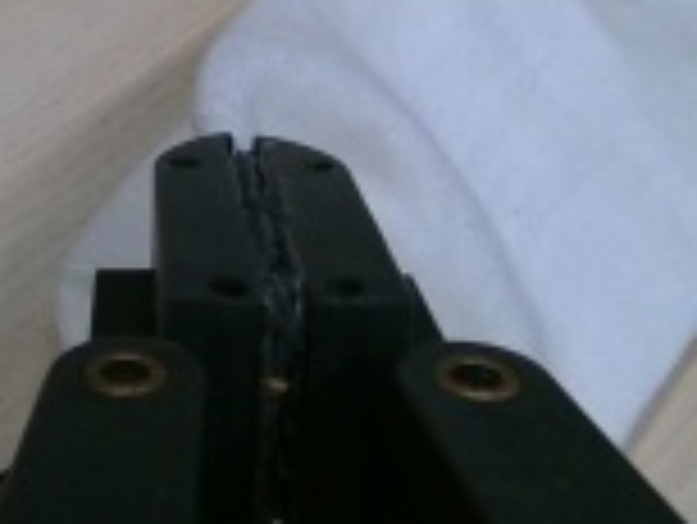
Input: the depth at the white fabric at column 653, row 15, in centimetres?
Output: 18.0 centimetres
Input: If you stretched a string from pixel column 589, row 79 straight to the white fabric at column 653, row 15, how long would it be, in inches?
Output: 0.6 inches
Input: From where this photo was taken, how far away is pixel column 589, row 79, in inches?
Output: 7.0 inches
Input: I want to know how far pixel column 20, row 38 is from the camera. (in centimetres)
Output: 15.9 centimetres
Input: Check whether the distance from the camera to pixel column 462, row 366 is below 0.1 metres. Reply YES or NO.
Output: YES
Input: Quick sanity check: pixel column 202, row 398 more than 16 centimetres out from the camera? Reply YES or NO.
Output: NO
